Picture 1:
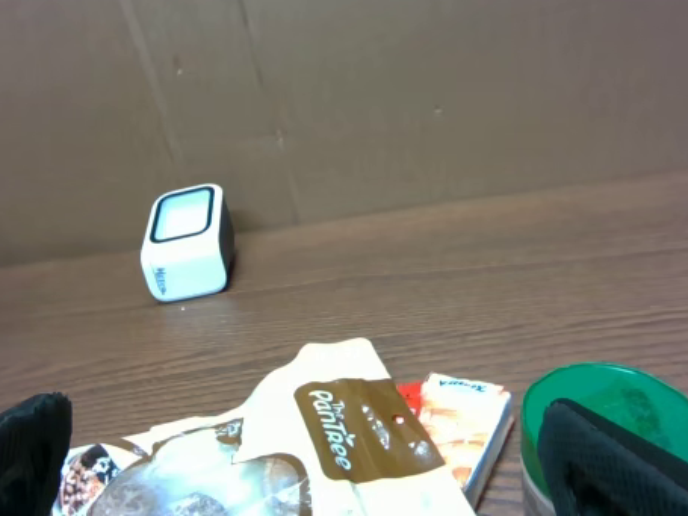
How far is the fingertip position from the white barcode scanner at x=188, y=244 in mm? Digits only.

437

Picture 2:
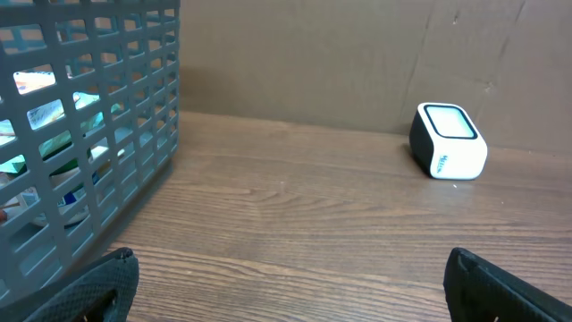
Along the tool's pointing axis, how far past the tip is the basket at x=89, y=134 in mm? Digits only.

140

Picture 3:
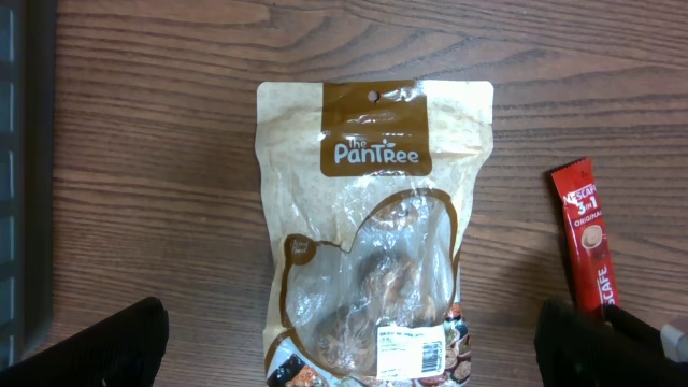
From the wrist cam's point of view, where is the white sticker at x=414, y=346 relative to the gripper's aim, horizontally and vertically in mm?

right by 47, down by 124

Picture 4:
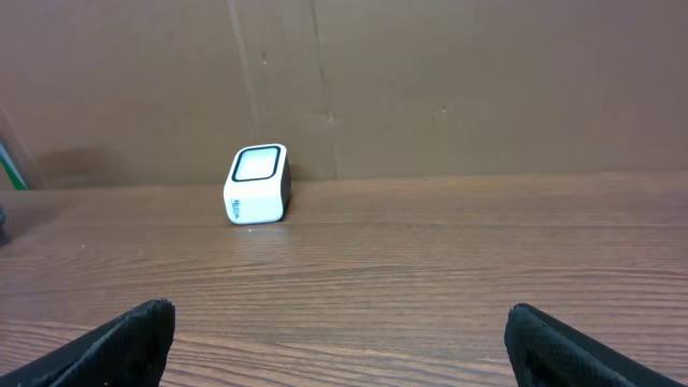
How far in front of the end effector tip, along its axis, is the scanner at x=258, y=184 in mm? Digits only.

401

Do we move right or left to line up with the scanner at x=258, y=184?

left

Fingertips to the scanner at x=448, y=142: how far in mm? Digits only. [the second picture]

434

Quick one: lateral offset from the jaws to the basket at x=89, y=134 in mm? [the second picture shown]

left by 154

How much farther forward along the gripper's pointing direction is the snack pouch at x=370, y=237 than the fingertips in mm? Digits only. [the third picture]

120

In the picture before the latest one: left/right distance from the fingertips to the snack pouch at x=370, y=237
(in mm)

right by 17

